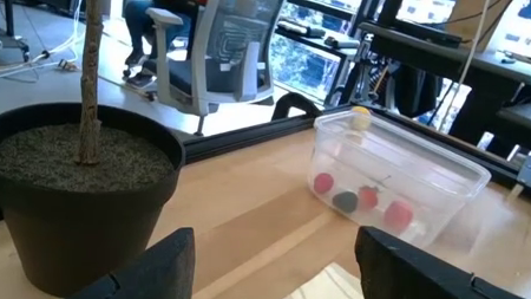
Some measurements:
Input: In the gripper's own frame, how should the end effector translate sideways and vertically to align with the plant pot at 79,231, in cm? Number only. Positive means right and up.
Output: [-9.3, -3.9]
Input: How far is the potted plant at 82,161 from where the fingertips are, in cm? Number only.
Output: 15.6
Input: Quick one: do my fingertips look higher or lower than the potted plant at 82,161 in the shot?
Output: lower
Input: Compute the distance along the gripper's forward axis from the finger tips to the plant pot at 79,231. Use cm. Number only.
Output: 8.5
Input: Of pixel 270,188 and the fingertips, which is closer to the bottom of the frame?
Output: the fingertips
